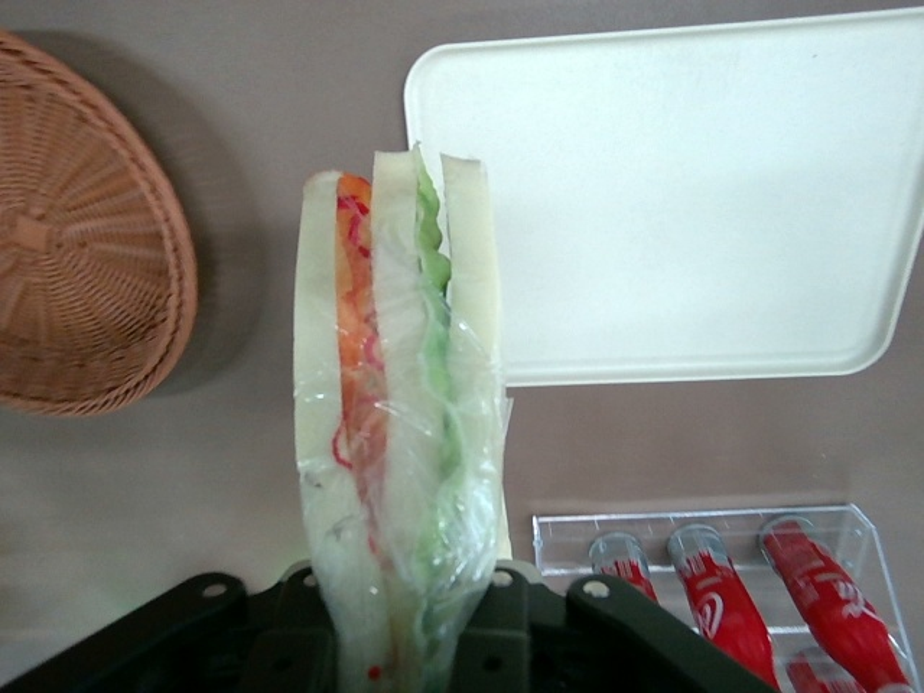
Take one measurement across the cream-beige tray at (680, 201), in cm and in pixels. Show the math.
Real size ≈ 27.3 cm
Opposite edges: (661, 29), (689, 380)
Size in the image = sqrt((689 - 661)^2 + (380 - 29)^2) = 352 px
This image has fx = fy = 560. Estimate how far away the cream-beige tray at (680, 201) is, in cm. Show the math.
Distance from the camera = focal length * real size / size in the image = 560 * 27.3 / 352 = 43.4 cm
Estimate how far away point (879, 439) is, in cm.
50.5
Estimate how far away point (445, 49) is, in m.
0.387
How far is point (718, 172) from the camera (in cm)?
41.2
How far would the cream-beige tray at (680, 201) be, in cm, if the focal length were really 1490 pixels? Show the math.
Distance from the camera = focal length * real size / size in the image = 1490 * 27.3 / 352 = 115.6 cm
